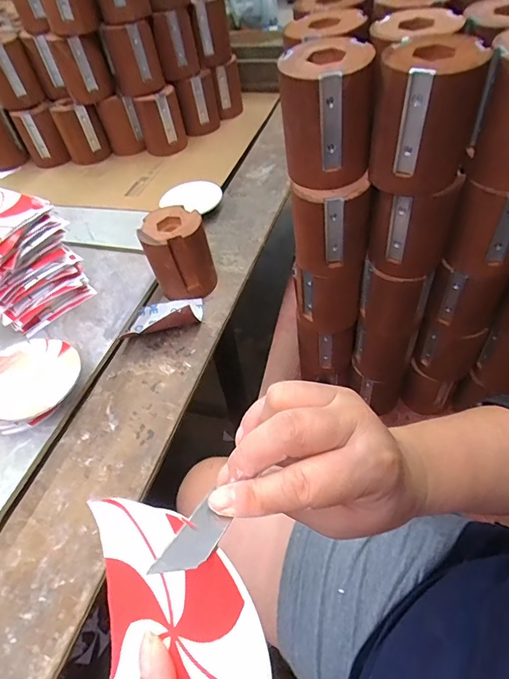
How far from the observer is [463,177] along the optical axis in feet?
1.208

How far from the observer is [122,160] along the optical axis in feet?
2.693

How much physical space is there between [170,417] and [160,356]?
0.287 ft

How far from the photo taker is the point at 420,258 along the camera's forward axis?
0.430 meters

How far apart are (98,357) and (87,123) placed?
1.681 feet

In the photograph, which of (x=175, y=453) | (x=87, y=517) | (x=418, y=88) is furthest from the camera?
(x=175, y=453)

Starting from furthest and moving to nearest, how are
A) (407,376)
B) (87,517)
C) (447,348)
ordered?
(407,376) > (447,348) > (87,517)

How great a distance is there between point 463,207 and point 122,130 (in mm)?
665

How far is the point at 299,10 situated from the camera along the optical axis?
18.06 inches

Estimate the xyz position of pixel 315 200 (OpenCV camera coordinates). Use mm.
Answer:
(58, -132, 396)

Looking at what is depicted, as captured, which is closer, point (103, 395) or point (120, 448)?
point (120, 448)

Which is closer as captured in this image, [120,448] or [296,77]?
[296,77]

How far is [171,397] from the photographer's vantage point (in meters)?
0.465

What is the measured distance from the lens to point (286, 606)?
388 millimetres

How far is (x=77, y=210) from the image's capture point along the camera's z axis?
0.701 meters

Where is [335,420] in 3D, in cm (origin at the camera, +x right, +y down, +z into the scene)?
(3.6, 3.6, 18.6)

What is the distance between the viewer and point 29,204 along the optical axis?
19.71 inches

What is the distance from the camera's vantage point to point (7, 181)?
0.802 m

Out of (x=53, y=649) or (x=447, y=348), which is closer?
(x=53, y=649)

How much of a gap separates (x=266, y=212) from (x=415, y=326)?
29.5cm

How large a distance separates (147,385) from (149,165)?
19.11 inches

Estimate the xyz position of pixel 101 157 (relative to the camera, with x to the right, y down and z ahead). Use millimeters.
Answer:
(-299, -356, 822)

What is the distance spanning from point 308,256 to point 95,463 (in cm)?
31.3
